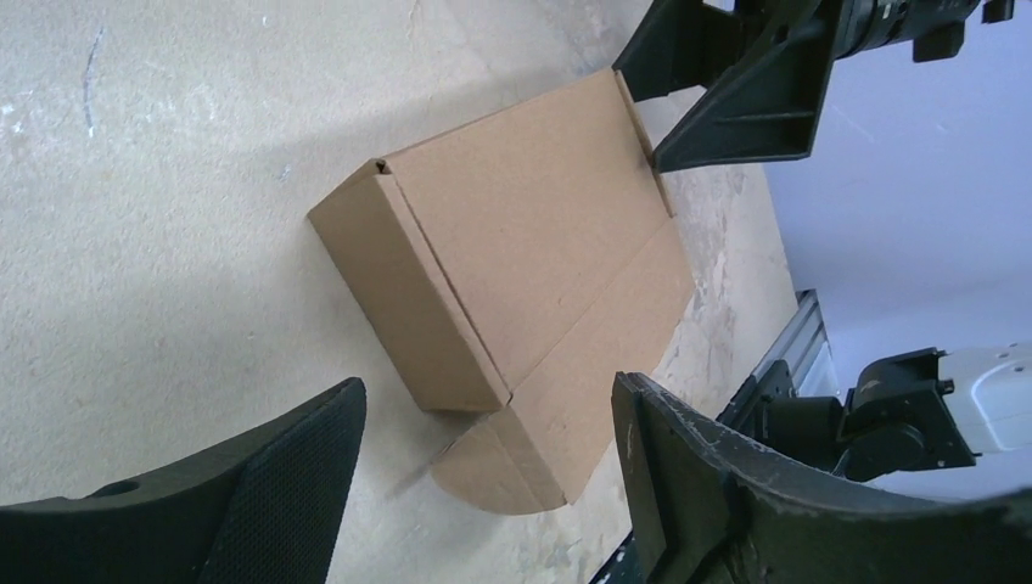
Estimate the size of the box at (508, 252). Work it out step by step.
Actual size ≈ 14.2 cm
Edge pixels: (457, 129), (597, 462)
Size in pixels = √((597 − 457)² + (462 − 129)²) = 361 px
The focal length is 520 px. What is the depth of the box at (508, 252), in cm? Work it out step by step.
Depth = focal length × actual size ÷ size in pixels = 520 × 14.2 ÷ 361 = 20.5 cm
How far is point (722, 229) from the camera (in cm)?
50.2
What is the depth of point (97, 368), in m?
0.144
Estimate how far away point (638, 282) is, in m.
0.265
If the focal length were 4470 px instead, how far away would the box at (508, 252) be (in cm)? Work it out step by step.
Depth = focal length × actual size ÷ size in pixels = 4470 × 14.2 ÷ 361 = 175.8 cm
